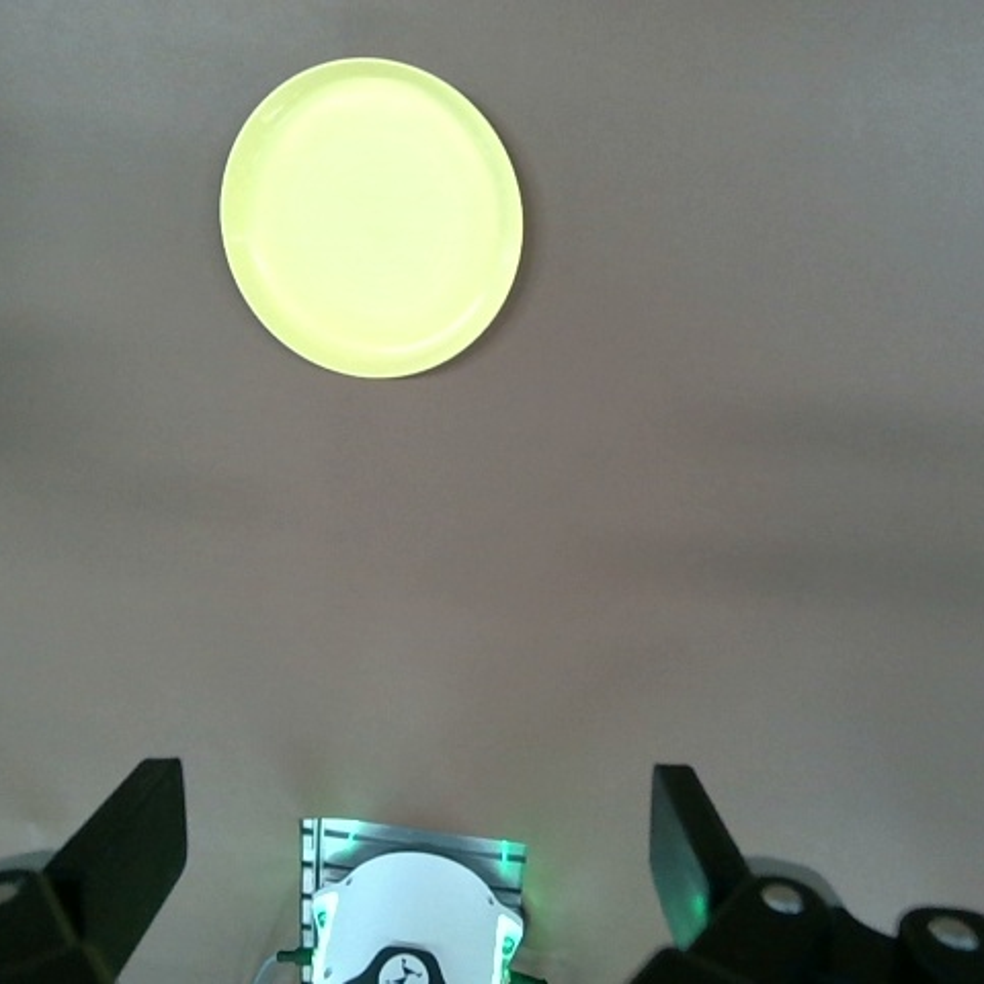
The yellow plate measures 19 centimetres across.
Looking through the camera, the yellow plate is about 49 centimetres away.
